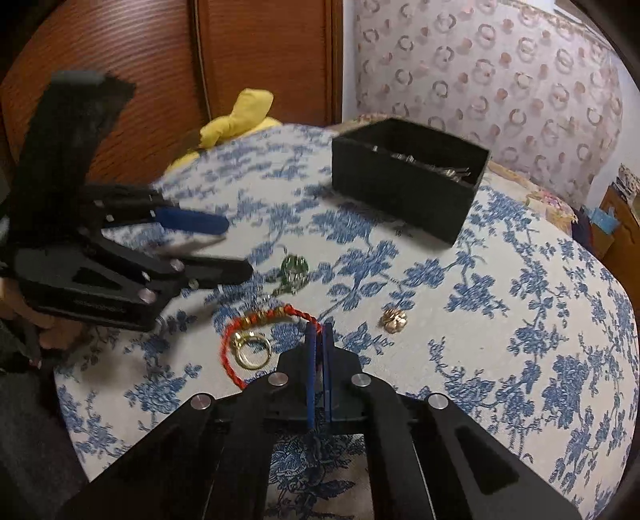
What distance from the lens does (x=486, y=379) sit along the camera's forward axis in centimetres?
11.2

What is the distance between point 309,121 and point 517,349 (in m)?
1.298

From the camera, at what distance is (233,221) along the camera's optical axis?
21.3 centimetres

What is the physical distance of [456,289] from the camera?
156mm

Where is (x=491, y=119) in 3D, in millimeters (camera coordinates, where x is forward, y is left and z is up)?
(1261, -1310, 1139)

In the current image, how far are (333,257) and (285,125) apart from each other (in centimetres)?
35.3

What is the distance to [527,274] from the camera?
160mm

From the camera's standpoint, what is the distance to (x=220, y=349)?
0.134 metres

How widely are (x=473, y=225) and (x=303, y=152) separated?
0.231 m

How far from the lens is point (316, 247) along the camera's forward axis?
0.186 meters

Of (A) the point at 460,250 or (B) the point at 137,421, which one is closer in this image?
(B) the point at 137,421

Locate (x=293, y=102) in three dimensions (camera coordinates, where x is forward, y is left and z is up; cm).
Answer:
(95.8, 12.0, 78.3)

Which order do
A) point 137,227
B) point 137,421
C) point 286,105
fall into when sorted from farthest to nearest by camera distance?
1. point 286,105
2. point 137,227
3. point 137,421

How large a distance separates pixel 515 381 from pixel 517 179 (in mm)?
1297

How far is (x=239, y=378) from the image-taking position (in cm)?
12.2

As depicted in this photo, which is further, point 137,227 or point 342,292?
point 137,227

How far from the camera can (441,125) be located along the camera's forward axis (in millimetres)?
1572
